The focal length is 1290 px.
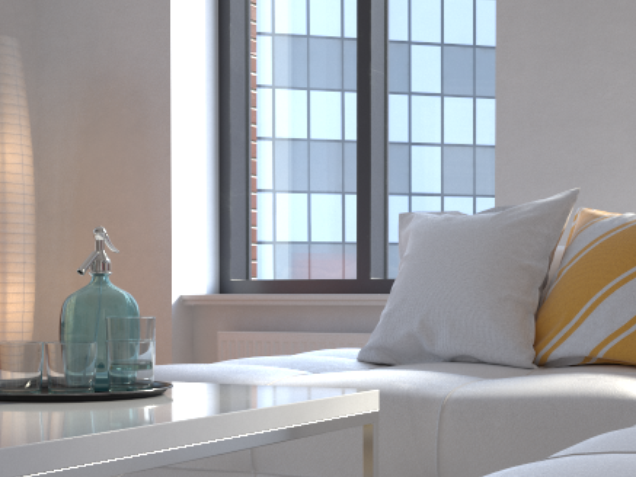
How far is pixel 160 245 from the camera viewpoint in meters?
4.97

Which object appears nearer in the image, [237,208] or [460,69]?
[460,69]

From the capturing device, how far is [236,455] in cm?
264

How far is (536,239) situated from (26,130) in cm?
236

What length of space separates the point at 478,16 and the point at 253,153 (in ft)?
3.52

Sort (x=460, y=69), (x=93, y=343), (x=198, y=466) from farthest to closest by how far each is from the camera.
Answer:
(x=460, y=69)
(x=198, y=466)
(x=93, y=343)

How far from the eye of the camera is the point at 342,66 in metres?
5.16

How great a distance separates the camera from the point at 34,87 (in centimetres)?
527

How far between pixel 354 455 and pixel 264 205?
113 inches

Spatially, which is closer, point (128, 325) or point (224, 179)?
point (128, 325)

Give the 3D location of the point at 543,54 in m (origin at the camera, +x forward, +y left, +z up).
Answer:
(4.29, -0.74, 0.60)

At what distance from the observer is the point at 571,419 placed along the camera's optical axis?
2.33 meters

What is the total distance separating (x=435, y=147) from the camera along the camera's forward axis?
16.3 ft

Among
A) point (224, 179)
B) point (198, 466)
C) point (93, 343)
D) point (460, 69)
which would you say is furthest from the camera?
point (224, 179)

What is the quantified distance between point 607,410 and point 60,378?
1.00m

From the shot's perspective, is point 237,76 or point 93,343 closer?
point 93,343

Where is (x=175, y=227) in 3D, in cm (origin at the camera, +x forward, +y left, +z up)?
(497, 55, 4)

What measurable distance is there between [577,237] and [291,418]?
4.86 feet

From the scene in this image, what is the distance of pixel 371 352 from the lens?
3.24 metres

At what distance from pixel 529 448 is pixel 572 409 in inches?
4.2

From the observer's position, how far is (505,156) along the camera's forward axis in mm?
4338

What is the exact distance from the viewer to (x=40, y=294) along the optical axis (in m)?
5.23

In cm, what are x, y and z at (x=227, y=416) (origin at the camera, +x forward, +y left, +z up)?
(167, 12, -23)
